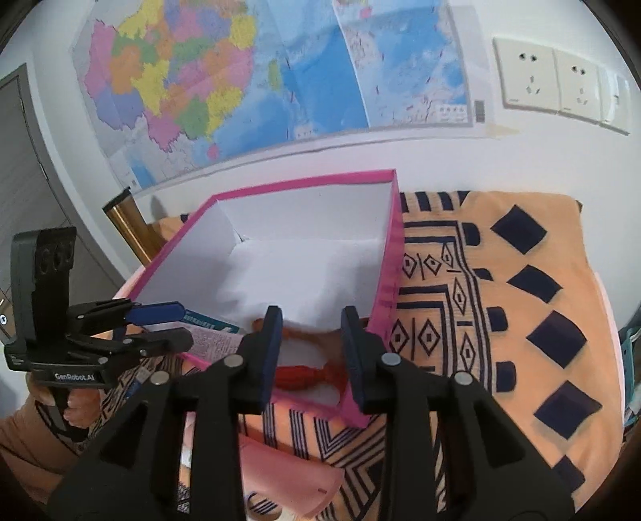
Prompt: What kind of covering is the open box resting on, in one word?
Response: Cloth

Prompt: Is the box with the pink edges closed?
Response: No, the box is open at the top.

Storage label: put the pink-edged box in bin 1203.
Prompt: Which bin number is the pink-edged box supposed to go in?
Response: The pink-edged box should go in bin 1203.

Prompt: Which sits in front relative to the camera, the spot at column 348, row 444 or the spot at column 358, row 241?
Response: spot at column 348, row 444

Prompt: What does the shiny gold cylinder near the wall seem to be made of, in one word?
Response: Metal

